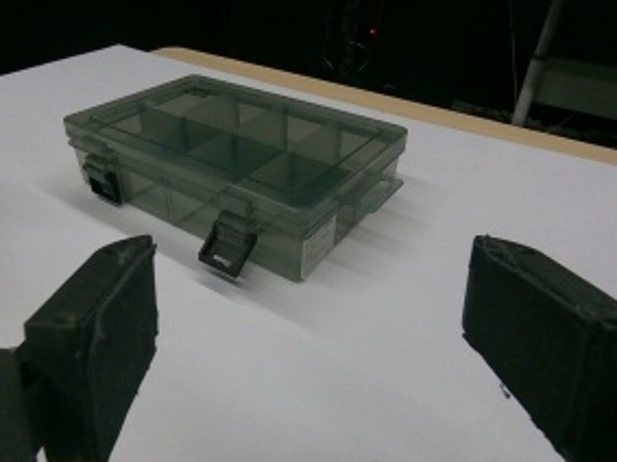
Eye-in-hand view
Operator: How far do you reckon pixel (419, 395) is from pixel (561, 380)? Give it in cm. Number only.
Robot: 14.3
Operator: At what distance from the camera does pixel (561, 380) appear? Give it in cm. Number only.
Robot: 7.5
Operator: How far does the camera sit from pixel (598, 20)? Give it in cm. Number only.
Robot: 173.6
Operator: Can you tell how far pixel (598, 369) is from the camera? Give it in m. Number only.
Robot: 0.069
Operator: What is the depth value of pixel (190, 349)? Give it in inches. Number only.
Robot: 8.7
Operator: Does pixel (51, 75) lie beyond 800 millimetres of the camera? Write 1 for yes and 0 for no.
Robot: 0
